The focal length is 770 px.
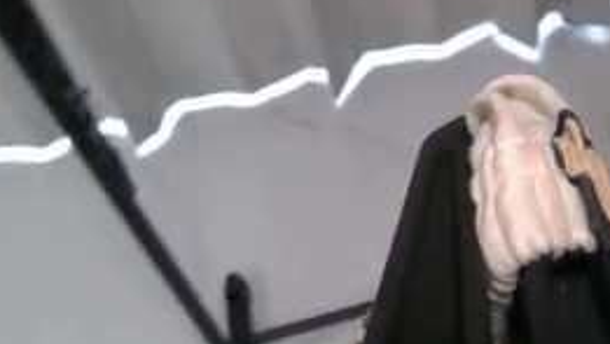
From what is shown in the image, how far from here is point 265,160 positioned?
59.60 inches

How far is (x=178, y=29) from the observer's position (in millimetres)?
1522

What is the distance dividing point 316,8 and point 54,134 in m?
0.608

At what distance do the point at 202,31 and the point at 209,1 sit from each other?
0.073 metres

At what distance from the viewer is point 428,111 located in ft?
4.916

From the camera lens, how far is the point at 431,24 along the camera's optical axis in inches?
61.65

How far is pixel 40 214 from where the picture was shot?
154.3 centimetres

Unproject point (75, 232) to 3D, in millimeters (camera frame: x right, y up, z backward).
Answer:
(-417, -114, -1492)

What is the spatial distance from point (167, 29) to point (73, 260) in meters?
0.469

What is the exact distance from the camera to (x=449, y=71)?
1.568 meters

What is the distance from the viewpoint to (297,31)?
1526 mm

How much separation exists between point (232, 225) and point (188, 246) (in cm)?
8.6

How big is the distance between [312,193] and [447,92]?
355mm

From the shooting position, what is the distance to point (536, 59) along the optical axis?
1523 mm

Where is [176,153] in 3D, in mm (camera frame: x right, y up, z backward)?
(-249, 38, -1586)

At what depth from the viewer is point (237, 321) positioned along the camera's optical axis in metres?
1.239

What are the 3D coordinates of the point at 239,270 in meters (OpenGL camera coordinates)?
(-0.105, -0.171, -1.348)
